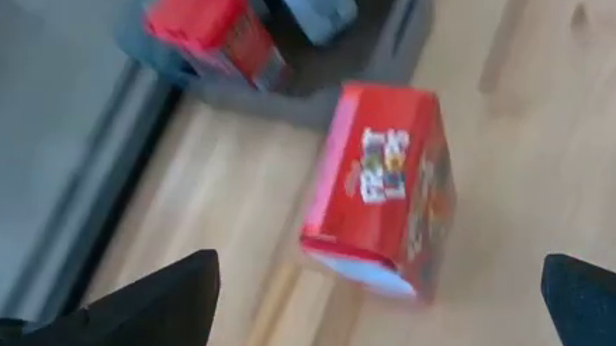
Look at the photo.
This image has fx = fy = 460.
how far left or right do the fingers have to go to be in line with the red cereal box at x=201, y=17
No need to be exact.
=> left 10 centimeters
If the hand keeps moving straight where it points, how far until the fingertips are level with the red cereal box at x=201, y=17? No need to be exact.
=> 20 centimeters
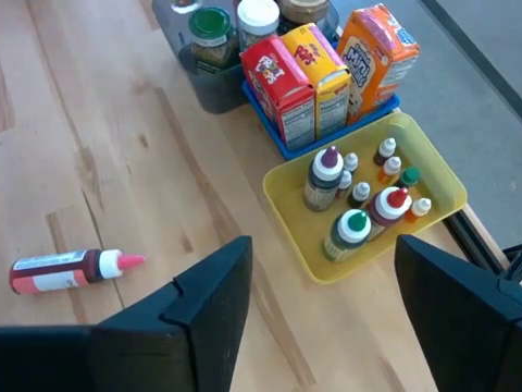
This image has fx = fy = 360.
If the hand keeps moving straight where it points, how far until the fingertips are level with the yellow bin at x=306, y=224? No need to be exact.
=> 28 centimeters
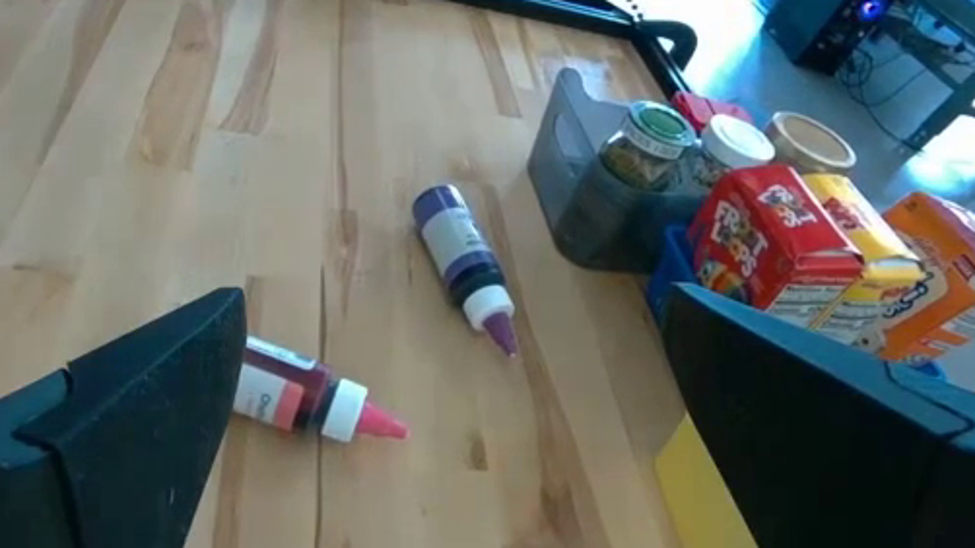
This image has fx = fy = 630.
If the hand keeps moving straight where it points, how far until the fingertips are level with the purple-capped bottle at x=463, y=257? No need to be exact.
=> 25 centimeters
